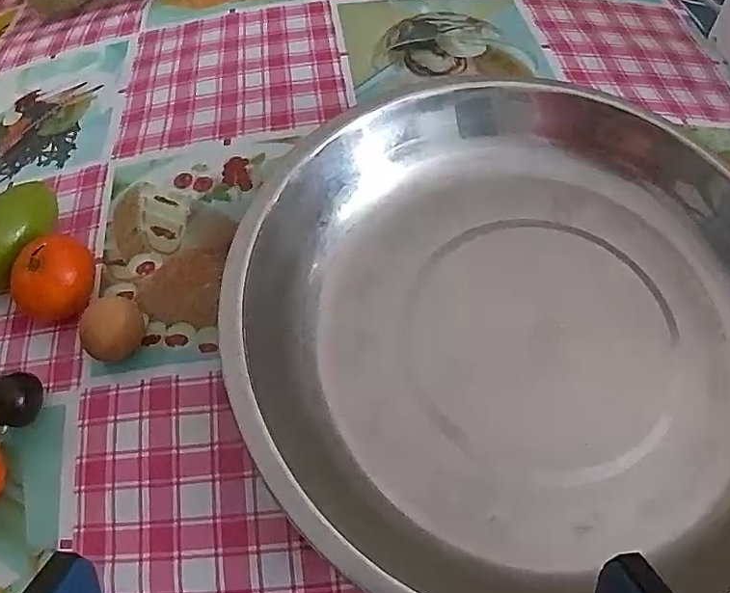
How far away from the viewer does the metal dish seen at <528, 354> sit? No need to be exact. 21 cm
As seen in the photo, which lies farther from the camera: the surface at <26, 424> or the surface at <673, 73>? the surface at <673, 73>
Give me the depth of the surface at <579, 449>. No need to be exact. 19 cm
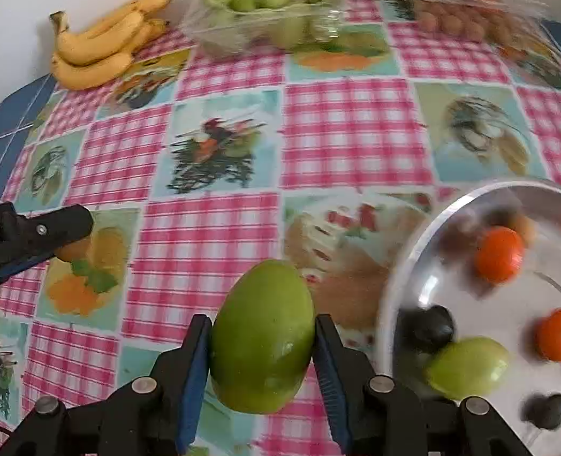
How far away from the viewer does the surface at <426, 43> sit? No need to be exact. 30 cm
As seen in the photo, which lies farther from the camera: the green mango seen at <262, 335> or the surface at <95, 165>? the surface at <95, 165>
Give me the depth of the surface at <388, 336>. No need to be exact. 17 cm
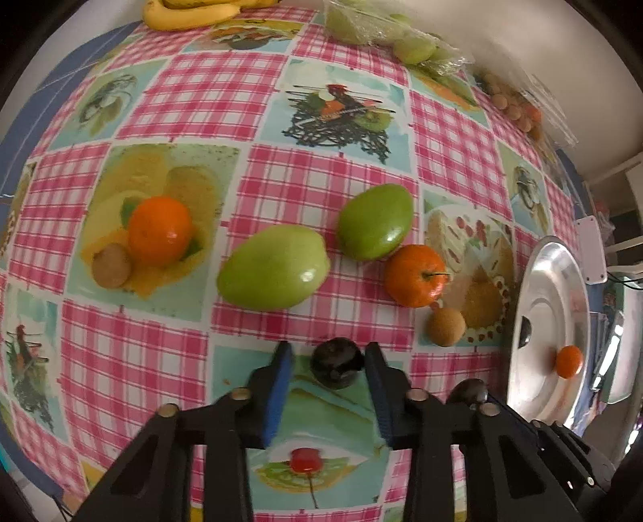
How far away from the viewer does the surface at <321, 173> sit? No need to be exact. 15 cm
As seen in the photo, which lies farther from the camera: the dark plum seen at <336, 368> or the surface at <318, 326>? the surface at <318, 326>
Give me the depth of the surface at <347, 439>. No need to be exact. 13 cm
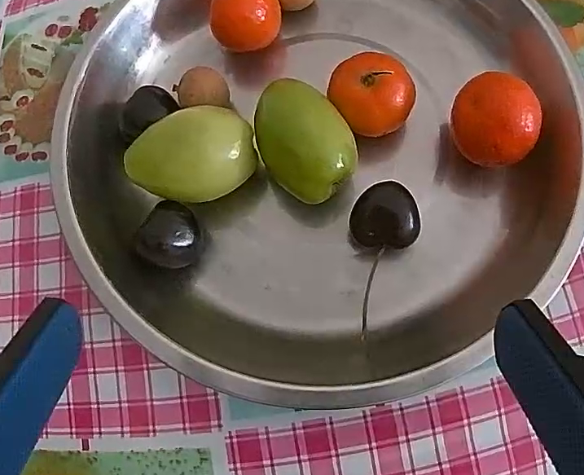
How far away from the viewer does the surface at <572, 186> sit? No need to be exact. 18 cm
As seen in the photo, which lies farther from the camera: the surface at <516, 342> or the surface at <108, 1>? the surface at <108, 1>
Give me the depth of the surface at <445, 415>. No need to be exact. 18 cm
